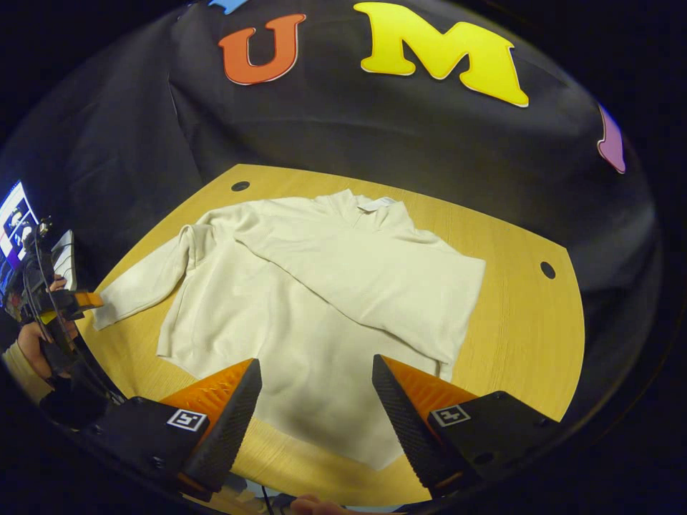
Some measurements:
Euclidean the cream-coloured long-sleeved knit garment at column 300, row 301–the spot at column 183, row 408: 26.9 cm
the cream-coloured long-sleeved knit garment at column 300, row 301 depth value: 33.0 cm
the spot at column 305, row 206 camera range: 49.4 cm
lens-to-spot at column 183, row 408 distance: 6.2 cm
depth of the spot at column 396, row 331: 28.3 cm
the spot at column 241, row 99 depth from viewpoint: 48.3 cm
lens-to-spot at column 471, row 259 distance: 38.2 cm
